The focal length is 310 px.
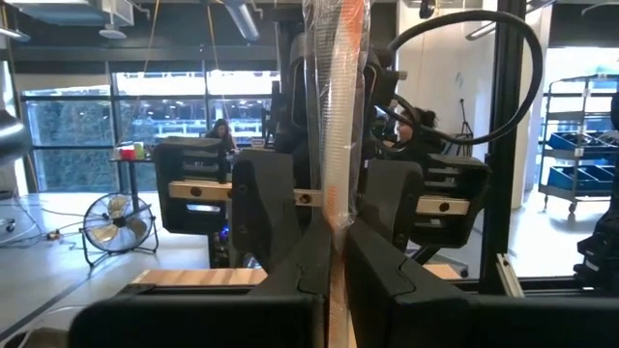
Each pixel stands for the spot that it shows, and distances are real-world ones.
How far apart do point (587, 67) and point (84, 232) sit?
20.964ft

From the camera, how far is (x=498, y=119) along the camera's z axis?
0.550 metres

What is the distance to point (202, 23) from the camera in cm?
428.0

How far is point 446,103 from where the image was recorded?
431.0cm

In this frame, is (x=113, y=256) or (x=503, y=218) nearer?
(x=503, y=218)

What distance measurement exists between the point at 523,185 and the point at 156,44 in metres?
5.417

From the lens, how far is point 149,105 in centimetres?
444.7

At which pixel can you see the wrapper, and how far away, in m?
(337, 217), 0.098 m

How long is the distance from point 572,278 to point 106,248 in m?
3.497

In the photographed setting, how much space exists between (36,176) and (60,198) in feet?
1.817

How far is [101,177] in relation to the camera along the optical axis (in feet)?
15.034

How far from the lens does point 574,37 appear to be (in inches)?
166.12

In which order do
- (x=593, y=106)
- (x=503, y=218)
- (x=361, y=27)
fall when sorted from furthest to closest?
(x=593, y=106)
(x=503, y=218)
(x=361, y=27)

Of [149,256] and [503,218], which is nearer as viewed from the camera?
[503,218]

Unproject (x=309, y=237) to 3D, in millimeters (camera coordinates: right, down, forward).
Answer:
(0, 17, 87)

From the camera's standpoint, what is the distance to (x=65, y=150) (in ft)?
14.917

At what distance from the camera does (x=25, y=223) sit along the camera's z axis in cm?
369.6

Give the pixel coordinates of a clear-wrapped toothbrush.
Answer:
[335, 106]

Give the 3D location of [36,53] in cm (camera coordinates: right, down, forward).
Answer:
(-388.8, -174.3, 437.7)
